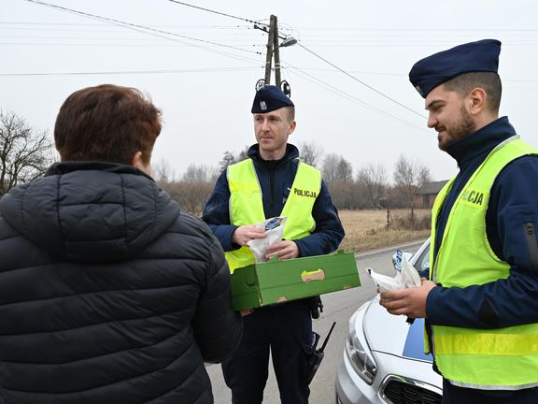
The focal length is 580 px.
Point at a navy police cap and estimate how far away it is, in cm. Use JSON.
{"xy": [455, 64], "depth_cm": 171.5}
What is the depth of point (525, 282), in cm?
149.0
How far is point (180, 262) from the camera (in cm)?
148.1
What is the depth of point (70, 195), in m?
1.370
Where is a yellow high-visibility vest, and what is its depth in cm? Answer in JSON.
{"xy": [479, 268], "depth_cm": 161.4}
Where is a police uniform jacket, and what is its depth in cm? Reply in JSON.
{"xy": [510, 242], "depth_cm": 151.3}
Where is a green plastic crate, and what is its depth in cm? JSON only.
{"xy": [292, 279], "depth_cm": 192.4}
